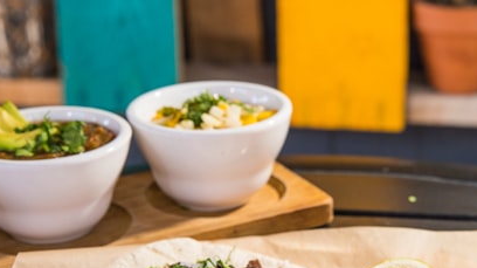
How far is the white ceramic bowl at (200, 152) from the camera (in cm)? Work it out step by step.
Edge pixels: (125, 114), (292, 114)
True size ≈ 10.3 cm
Size in the image = 292 - 125 = 167 px
Focal length ≈ 1310 px
Depth = focal length × true size / size in the image = 1310 × 10.3 / 167 = 80.8 cm
